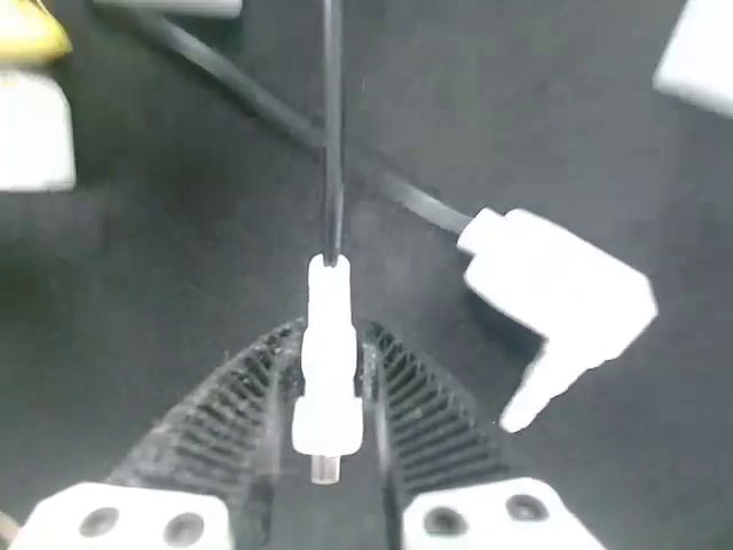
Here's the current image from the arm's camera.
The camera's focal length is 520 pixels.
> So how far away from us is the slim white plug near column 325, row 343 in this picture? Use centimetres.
Depth: 12.1 cm.
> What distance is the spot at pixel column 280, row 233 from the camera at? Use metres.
That's 0.174 m.
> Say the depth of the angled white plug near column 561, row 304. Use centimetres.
Estimated at 15.0 cm.
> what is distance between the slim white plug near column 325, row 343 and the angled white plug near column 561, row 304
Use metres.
Approximately 0.073 m.
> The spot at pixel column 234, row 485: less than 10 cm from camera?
yes
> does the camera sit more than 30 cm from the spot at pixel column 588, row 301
no
